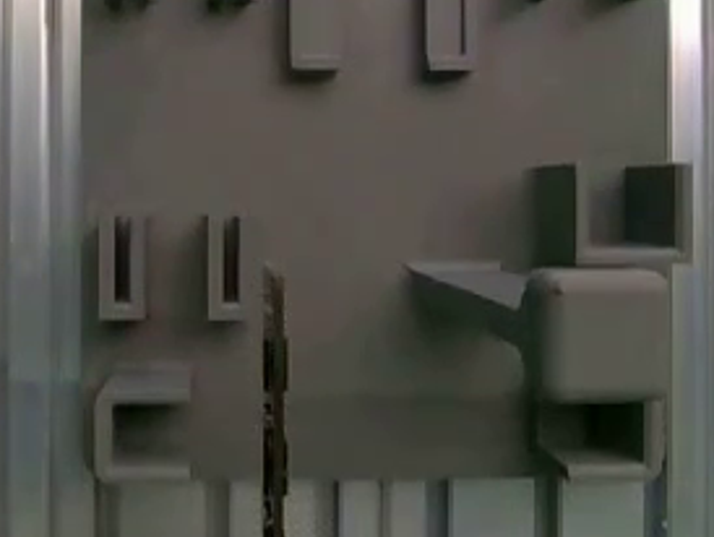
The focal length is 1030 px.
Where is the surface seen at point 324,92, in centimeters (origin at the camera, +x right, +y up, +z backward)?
(-1.2, 6.2, -36.3)

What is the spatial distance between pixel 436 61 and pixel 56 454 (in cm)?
19.3

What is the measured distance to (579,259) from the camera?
340 millimetres

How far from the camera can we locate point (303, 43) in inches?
13.76

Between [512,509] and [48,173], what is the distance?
0.206 meters

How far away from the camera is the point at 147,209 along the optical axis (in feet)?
1.168

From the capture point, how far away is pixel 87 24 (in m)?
0.349

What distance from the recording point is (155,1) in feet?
1.152

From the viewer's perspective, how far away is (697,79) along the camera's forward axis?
0.388 metres

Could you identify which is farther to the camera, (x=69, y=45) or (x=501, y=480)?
(x=501, y=480)

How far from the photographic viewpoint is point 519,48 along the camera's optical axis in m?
0.372

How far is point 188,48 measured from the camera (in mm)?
355

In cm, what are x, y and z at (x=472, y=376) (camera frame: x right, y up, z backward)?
(4.0, -3.8, -37.9)

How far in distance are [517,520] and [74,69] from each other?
0.227 m

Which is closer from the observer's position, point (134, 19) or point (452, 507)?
point (134, 19)

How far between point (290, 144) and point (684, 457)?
0.182m

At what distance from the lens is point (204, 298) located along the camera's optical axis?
36.1 cm

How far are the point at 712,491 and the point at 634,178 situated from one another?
0.119 metres

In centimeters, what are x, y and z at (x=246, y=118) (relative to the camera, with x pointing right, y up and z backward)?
(-3.9, 5.3, -35.9)

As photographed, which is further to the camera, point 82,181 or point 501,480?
point 501,480

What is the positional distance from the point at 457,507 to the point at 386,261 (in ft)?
0.303
